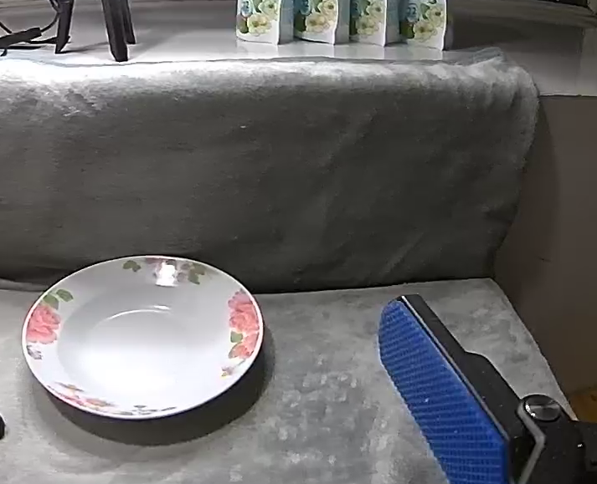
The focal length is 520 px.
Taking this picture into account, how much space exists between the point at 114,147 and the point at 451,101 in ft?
0.914

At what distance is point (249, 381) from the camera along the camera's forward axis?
37.6 cm

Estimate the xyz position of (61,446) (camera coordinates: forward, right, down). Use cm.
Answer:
(30.1, -14.7, 14.4)

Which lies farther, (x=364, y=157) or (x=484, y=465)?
(x=364, y=157)

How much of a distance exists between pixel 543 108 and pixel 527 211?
101 mm

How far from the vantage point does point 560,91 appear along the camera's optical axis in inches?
17.12

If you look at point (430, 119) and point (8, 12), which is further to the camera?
point (8, 12)

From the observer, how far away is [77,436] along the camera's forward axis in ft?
1.020

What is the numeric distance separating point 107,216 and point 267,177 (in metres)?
0.137

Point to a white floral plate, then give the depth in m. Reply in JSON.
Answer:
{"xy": [143, 344], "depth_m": 0.390}

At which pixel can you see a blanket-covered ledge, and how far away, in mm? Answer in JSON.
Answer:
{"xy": [125, 156], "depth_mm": 384}

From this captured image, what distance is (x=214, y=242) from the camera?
1.452 feet

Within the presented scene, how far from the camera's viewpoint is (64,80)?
0.361 meters

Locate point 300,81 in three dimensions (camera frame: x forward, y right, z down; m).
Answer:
(0.388, 0.004, -0.123)

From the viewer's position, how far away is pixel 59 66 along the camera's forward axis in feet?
1.227

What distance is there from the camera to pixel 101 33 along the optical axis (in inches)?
21.95

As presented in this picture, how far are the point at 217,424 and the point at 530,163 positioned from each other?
13.76 inches

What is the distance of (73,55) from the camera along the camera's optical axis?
44.1 cm
